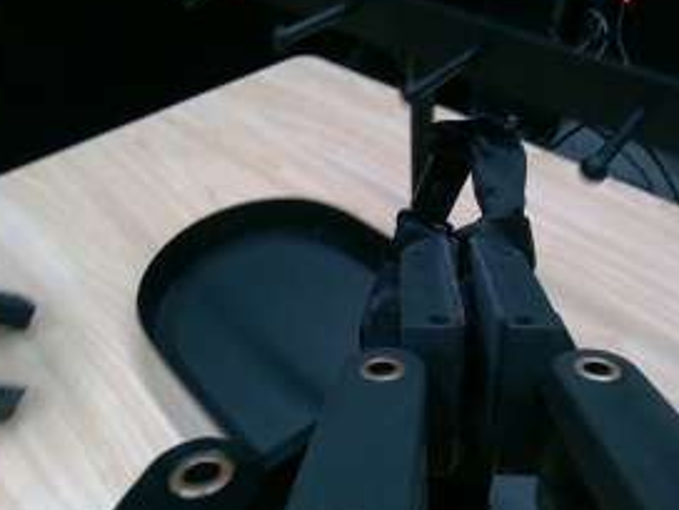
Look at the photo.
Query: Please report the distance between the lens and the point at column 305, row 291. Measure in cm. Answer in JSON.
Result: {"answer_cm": 36.8}
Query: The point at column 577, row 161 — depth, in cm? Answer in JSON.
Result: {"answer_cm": 154.9}
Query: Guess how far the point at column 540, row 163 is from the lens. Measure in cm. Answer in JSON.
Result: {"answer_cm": 45.5}
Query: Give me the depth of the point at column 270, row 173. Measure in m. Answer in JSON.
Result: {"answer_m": 0.482}
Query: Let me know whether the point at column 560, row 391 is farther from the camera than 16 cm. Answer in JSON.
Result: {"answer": false}
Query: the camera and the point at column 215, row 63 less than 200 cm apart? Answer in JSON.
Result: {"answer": true}
